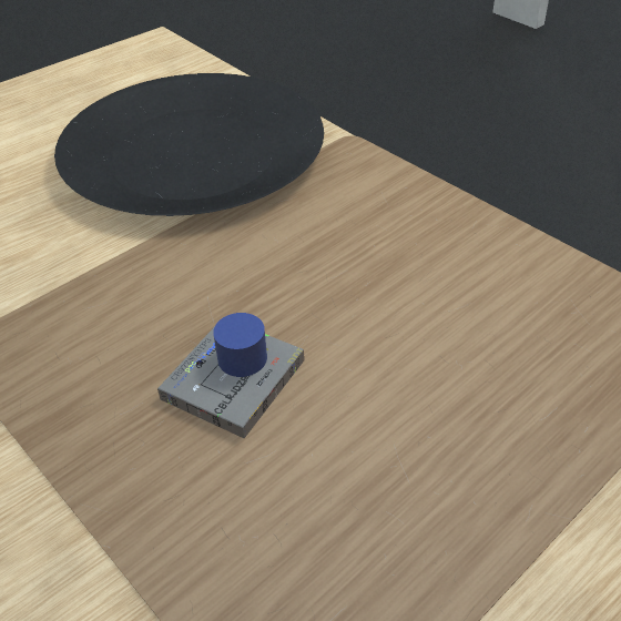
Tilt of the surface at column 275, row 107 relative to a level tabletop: 20 deg
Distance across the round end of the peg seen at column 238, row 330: 1.2 inches
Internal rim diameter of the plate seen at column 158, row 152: 8.9 inches
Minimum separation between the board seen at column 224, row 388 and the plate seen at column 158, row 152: 4.2 inches
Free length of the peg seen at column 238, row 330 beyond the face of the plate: 1.0 inches
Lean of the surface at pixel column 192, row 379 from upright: 90 deg
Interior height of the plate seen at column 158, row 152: 0.6 inches
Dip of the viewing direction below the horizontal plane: 44 deg
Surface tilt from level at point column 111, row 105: 22 deg
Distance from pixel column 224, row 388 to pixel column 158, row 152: 11.5 inches
